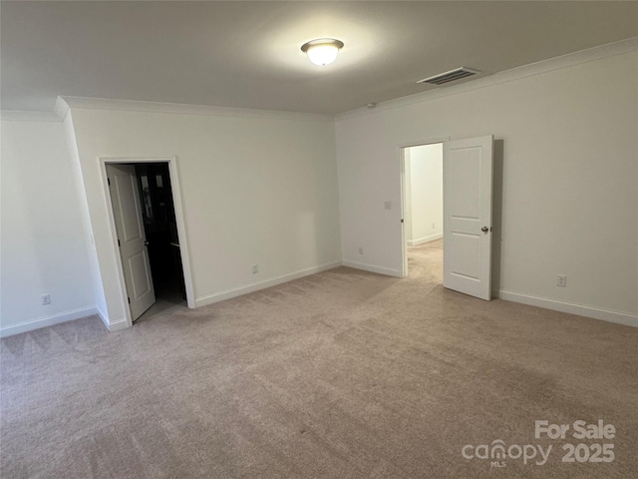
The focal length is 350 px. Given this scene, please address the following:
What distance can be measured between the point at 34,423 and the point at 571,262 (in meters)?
4.98

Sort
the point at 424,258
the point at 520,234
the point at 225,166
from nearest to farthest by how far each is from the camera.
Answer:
1. the point at 520,234
2. the point at 225,166
3. the point at 424,258

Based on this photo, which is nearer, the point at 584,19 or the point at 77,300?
the point at 584,19

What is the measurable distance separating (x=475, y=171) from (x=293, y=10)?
9.54 feet

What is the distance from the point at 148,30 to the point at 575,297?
14.8 ft

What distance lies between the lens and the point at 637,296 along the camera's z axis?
10.9 ft

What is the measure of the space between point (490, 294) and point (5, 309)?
5886mm

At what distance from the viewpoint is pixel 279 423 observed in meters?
2.37

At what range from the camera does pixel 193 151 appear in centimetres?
450

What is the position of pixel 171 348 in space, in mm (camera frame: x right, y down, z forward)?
(-1495, 1110, 3557)

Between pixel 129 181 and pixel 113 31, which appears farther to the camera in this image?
pixel 129 181

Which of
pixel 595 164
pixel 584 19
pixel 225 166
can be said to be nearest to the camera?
pixel 584 19

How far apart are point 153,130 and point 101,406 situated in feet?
9.86

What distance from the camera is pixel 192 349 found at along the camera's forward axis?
350 cm

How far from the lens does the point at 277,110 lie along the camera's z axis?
511 centimetres

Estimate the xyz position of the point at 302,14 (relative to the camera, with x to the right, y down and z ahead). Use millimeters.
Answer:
(-101, -1382, 2150)

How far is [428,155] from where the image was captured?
7.69 meters

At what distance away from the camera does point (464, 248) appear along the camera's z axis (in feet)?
14.6

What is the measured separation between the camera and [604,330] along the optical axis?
3.32 m

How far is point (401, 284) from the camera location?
5117mm

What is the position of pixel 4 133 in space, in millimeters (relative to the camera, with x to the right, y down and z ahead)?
(-3603, -1216, 4008)

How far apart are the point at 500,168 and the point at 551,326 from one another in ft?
5.94

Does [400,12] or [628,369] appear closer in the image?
[400,12]
